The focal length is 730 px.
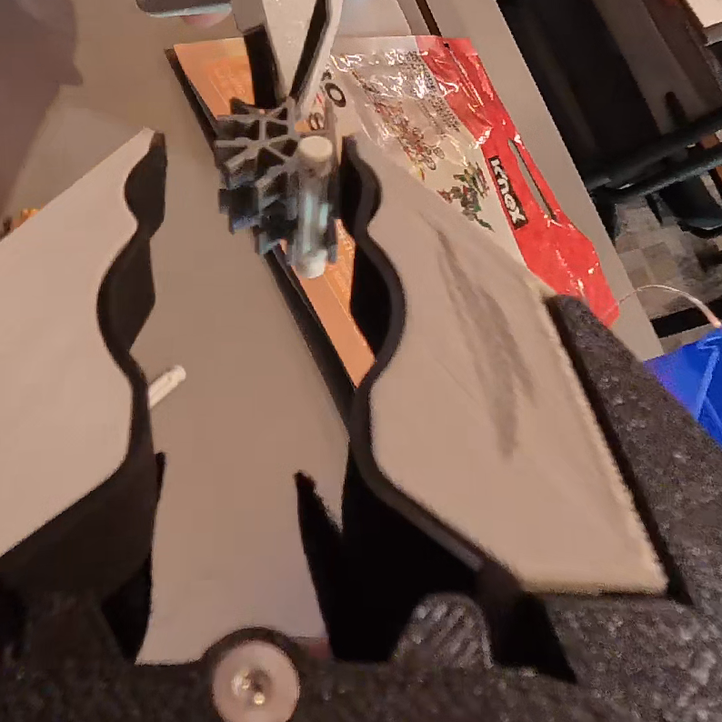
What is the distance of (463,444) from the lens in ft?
0.259

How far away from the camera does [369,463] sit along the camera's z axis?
0.076m

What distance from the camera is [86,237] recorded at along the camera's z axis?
97mm

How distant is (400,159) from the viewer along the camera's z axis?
42.3 centimetres

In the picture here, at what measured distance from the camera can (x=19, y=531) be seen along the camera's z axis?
0.066 meters
